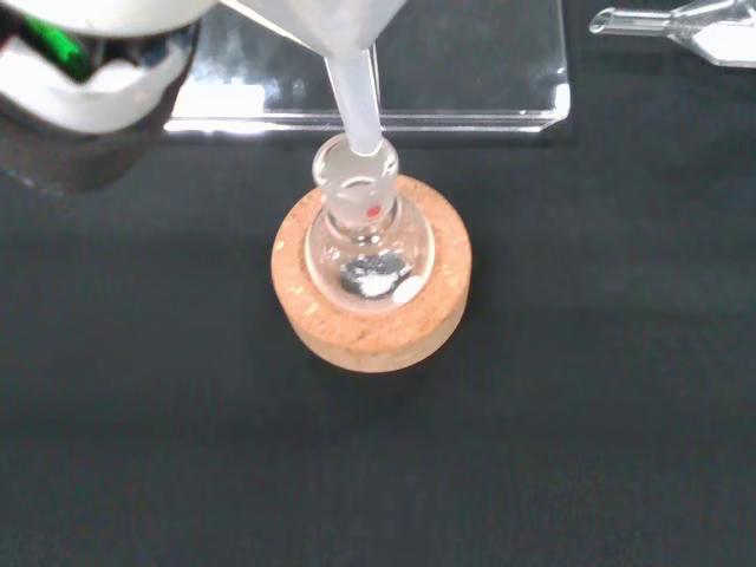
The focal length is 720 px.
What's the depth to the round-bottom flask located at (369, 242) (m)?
0.256 metres
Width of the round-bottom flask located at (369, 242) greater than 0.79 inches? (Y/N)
Y
